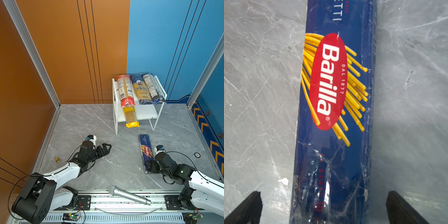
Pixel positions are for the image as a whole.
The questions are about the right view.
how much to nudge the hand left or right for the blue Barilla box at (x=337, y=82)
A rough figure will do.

0.01 m right

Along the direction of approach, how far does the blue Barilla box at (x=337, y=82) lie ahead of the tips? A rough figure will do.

0.06 m

